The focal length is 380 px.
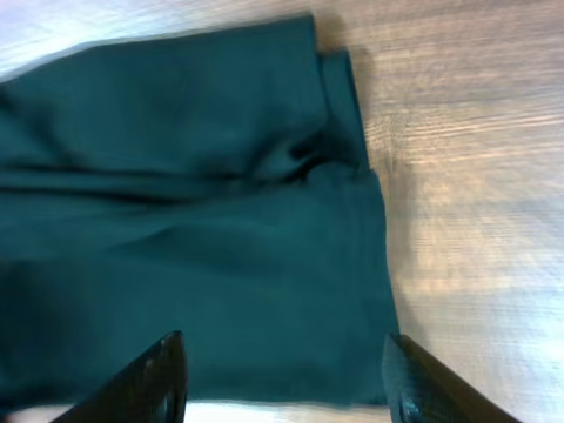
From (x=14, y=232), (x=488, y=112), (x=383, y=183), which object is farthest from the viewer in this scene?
(x=14, y=232)

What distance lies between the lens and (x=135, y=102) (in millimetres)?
232

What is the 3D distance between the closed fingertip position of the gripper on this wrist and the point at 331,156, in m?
0.132

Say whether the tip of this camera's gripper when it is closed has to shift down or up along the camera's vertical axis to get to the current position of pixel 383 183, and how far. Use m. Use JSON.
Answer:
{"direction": "up", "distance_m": 0.050}

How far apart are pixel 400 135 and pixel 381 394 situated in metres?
0.162

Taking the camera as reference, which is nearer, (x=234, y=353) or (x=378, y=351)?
(x=378, y=351)

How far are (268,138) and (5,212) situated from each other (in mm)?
208

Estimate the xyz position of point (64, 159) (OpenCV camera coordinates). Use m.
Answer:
(-0.146, -0.035, 0.259)

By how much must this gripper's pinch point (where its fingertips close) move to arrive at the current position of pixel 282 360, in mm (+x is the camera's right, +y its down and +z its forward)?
(-2, 65, 161)

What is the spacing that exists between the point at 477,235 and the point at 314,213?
8.8cm

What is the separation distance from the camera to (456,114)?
18.7 centimetres

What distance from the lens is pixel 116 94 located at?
23.4 cm

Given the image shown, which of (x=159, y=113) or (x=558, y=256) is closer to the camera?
(x=558, y=256)

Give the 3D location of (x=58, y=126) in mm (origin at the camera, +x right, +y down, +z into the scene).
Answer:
(-147, -56, 253)

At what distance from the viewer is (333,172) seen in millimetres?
207

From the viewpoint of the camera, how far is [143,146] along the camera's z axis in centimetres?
23.6

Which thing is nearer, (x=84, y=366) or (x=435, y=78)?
(x=435, y=78)

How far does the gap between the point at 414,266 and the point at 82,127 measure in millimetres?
222

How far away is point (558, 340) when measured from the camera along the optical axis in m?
0.202

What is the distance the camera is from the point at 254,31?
0.663ft

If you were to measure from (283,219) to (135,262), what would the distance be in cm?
11.8

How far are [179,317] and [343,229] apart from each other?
13.9 cm

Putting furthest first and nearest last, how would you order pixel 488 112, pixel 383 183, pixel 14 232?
pixel 14 232 > pixel 383 183 > pixel 488 112

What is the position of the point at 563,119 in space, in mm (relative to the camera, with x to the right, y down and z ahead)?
(133, -44, 174)

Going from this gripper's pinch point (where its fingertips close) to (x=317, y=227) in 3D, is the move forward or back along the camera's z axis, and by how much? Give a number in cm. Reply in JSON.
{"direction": "forward", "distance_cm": 12.0}

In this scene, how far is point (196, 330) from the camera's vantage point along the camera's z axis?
0.888 ft

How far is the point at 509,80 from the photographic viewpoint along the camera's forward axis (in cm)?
17.6
